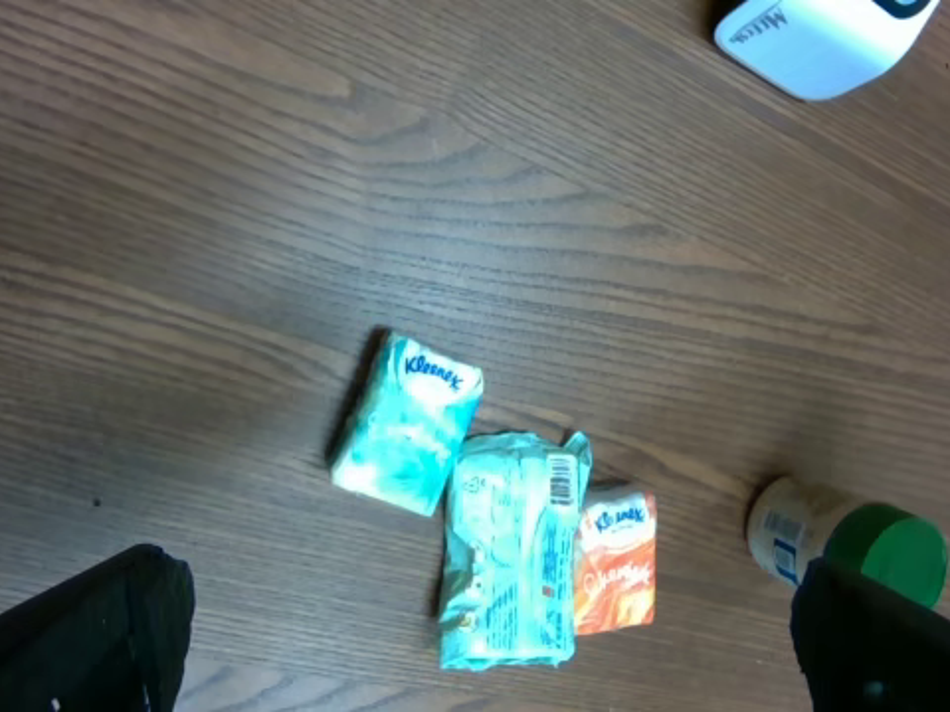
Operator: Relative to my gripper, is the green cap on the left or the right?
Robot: Right.
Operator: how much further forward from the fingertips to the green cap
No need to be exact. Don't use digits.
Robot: Eighteen centimetres.
